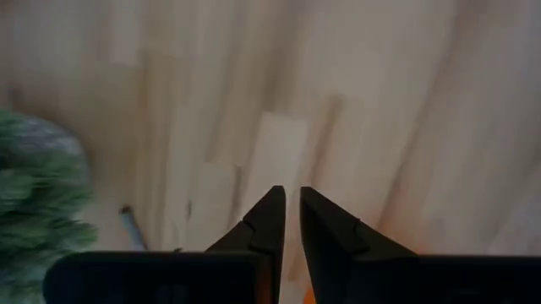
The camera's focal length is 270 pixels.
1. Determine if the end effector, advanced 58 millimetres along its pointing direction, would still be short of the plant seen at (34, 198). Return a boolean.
False
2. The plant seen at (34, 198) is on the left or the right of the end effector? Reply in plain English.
Left, as far as I can tell.
